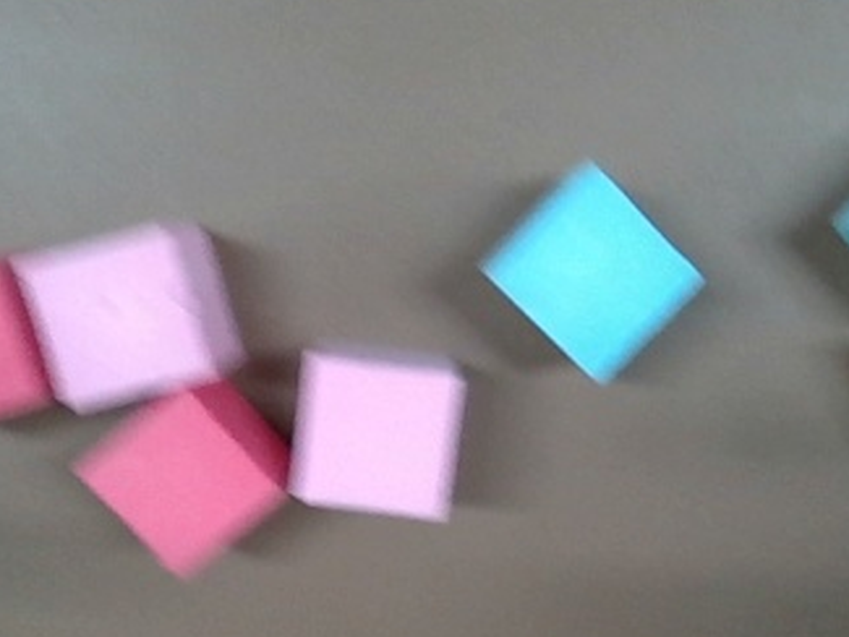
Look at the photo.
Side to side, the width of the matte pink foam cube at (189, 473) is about 7.4 cm.
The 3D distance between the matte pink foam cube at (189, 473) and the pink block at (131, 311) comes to 6.9 cm.
